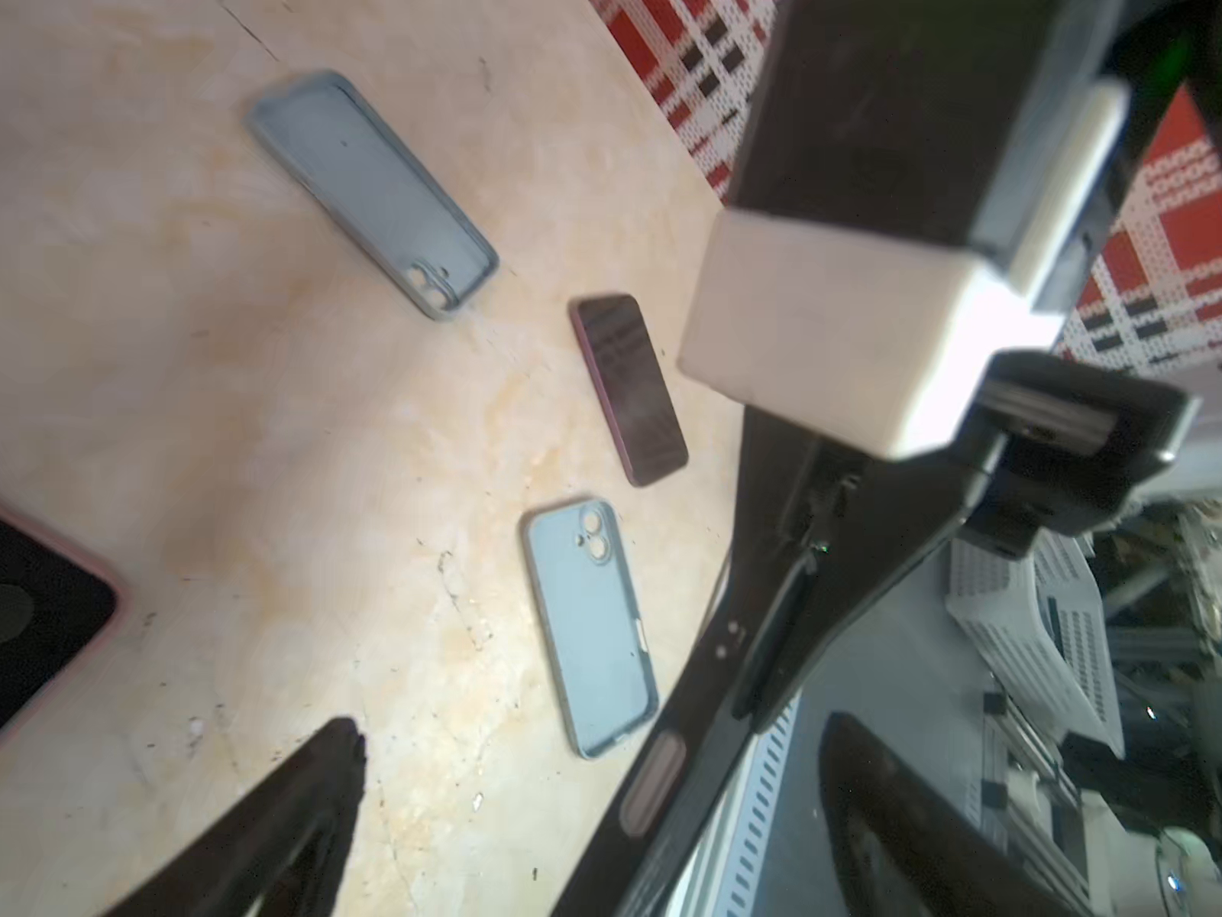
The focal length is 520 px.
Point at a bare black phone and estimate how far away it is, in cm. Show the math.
Location: (614, 338)
Edges: (600, 296), (661, 477)
Span in the image = √((661 − 600)² + (477 − 296)²) = 191 px
True span ≈ 14.7 cm
Depth = focal length × true span / span in the image = 520 × 14.7 / 191 = 40.0 cm
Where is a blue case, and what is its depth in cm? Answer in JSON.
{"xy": [583, 584], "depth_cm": 35.5}
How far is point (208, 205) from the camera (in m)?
0.27
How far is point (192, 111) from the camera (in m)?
0.28
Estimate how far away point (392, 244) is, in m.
0.33
